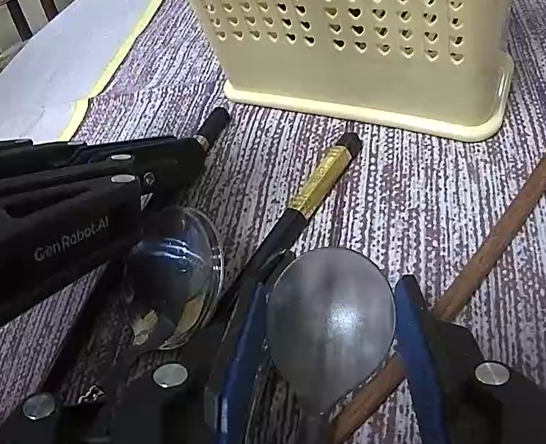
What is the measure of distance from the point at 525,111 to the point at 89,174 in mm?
163

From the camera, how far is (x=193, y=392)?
0.080 metres

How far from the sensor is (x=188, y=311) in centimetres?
14.1

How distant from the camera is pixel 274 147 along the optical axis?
0.188 m

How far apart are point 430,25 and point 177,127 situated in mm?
133

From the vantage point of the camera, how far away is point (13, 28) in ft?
2.410

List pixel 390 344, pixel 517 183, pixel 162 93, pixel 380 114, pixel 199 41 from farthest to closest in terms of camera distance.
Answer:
pixel 199 41
pixel 162 93
pixel 380 114
pixel 517 183
pixel 390 344

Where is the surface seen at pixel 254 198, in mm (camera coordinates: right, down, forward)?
(-7, -9, 176)

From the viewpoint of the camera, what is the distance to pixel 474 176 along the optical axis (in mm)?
151

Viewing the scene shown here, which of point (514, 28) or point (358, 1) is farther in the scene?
point (514, 28)

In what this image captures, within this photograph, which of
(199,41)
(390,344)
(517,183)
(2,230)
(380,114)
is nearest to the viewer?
(2,230)

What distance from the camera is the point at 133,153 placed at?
15.6 cm

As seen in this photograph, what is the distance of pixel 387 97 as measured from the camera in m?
0.168

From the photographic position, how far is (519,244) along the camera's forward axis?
5.17 inches

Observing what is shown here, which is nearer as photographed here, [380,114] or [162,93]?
[380,114]

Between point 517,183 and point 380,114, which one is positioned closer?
point 517,183

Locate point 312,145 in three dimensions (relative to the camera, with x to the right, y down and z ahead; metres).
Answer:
(0.016, -0.031, 0.183)

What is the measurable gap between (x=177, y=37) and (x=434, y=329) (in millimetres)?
256

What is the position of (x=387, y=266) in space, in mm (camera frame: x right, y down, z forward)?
(37, 15, 143)

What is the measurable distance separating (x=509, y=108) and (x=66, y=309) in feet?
0.664

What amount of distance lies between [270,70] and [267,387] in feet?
0.427

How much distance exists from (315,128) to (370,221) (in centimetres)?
5.4

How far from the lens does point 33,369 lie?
159mm
